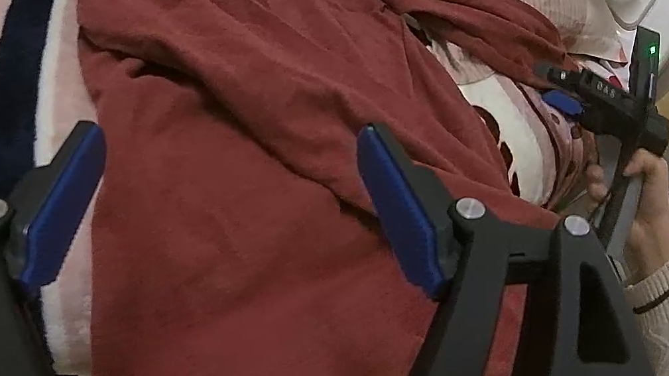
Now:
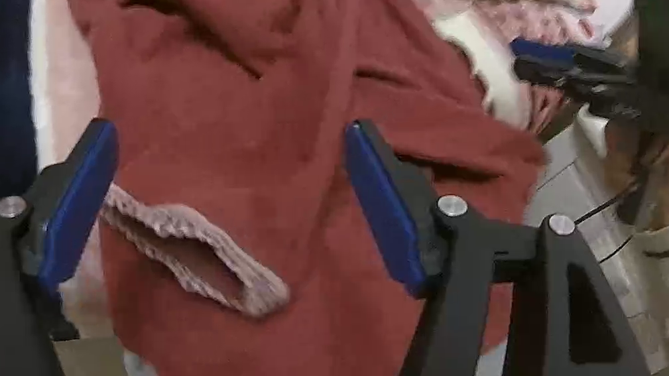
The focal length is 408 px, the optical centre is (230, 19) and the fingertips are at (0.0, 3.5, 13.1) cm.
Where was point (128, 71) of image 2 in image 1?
[136, 146]
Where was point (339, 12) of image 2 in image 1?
[364, 82]
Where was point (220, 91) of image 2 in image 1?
[231, 171]
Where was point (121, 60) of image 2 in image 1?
[129, 132]
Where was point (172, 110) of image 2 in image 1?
[179, 190]
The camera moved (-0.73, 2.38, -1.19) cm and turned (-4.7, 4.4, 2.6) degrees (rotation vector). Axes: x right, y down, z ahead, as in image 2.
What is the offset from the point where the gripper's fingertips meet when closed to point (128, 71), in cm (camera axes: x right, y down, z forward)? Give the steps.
Same point in image 1: (136, 146)
Lens distortion: too large to triangulate
Depth ≈ 21.2 cm
Right of the camera ≈ -5.5 cm
Down from the camera ≈ 2.8 cm
From the fingertips = (right, down, depth) - fingertips = (-5.5, 2.8, 21.2) - (0.0, 3.5, 13.1) = (-5.5, -0.7, 8.1) cm
Would the fingertips close on that exact spot? no
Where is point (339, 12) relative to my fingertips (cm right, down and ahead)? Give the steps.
Same point in image 1: (364, 82)
Lens distortion: too large to triangulate
Depth ≈ 30.5 cm
Right of the camera ≈ 8.3 cm
Down from the camera ≈ -0.5 cm
From the fingertips = (right, down, depth) - fingertips = (8.3, -0.5, 30.5) - (0.0, 3.5, 13.1) = (8.3, -4.0, 17.4) cm
Would the fingertips close on that exact spot? no
